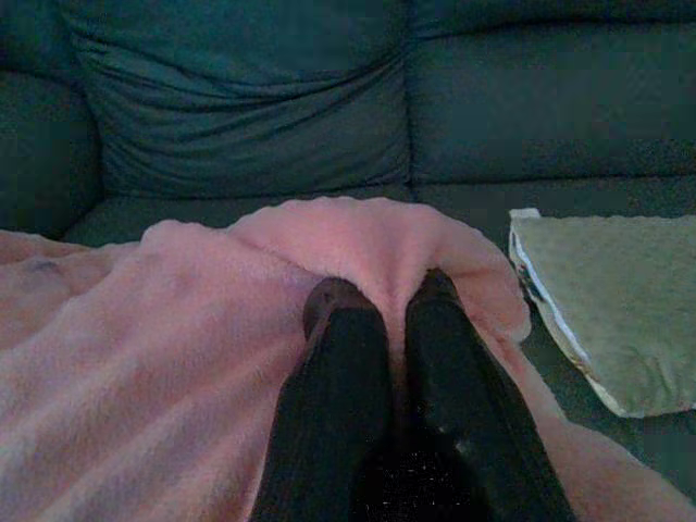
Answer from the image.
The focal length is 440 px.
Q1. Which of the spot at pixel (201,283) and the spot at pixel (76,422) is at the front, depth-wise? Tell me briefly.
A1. The nearer one is the spot at pixel (76,422).

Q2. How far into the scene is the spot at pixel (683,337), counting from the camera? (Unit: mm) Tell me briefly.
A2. The spot at pixel (683,337) sits about 380 millimeters away.

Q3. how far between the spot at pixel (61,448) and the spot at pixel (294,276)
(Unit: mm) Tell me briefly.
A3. It's about 55 millimeters.

